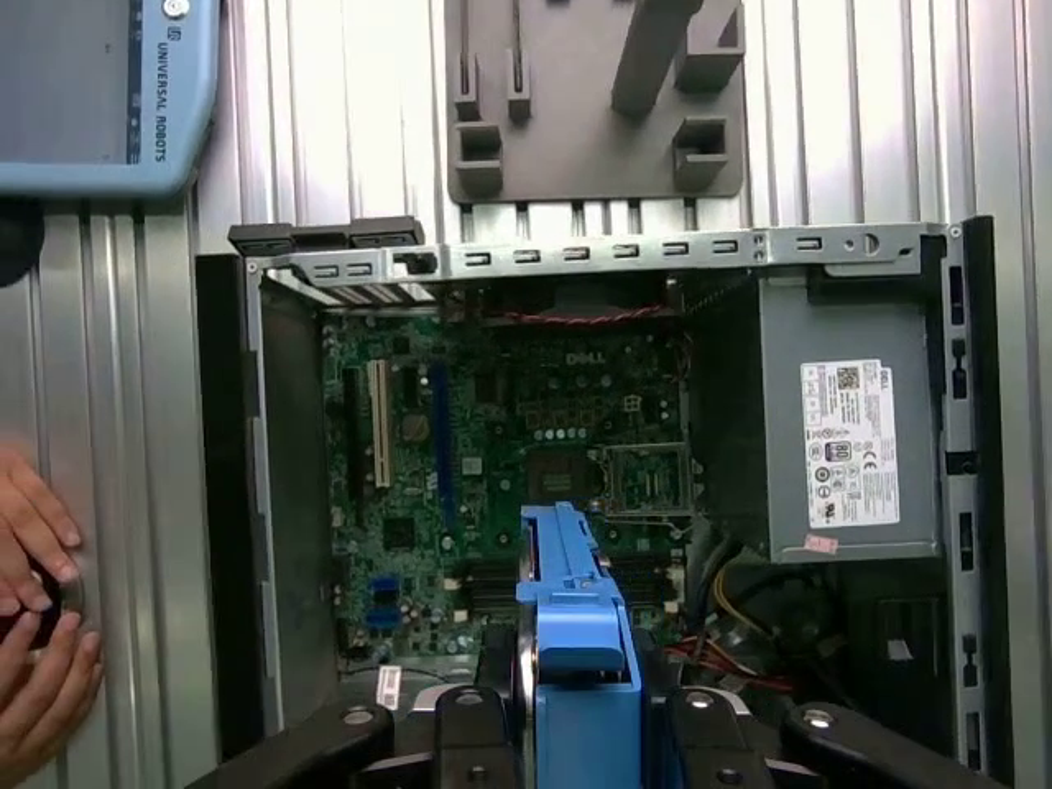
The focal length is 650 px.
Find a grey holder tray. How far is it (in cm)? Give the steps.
Pixel: (585, 99)
Opposite edges: (449, 101), (743, 101)
Apparent size = 743 − 449 = 294 px
Actual size ≈ 20.5 cm
Distance from the camera = focal length × actual size ÷ apparent size = 650 × 20.5 ÷ 294 = 45.3 cm
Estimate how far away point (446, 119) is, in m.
0.46
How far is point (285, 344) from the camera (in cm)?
35.1
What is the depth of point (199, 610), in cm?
47.1
